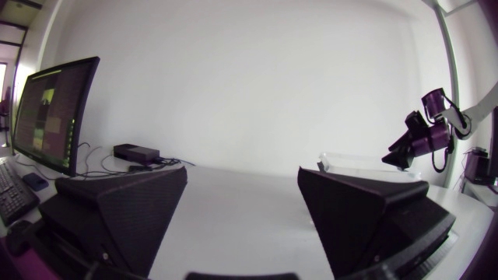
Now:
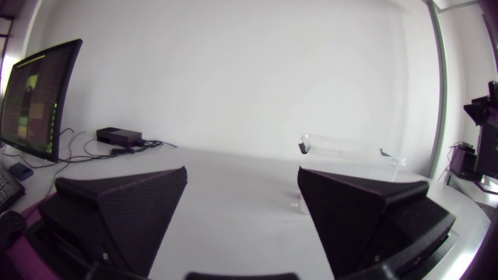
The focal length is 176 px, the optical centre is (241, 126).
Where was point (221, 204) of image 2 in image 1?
[241, 223]
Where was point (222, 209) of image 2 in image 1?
[241, 228]
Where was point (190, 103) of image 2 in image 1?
[208, 122]
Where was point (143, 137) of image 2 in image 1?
[161, 155]
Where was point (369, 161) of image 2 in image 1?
[386, 177]
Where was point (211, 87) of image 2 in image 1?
[229, 106]
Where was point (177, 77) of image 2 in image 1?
[195, 96]
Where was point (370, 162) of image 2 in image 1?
[387, 179]
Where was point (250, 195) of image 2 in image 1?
[270, 214]
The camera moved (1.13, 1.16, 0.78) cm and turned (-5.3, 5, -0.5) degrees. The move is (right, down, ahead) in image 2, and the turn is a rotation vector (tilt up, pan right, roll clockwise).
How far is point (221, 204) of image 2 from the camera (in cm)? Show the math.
In image 1: (241, 223)
Lens distortion: too large to triangulate
Estimated depth ≈ 40.2 cm
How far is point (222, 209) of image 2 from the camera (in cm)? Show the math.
In image 1: (241, 228)
Lens distortion: too large to triangulate
Estimated depth ≈ 38.2 cm
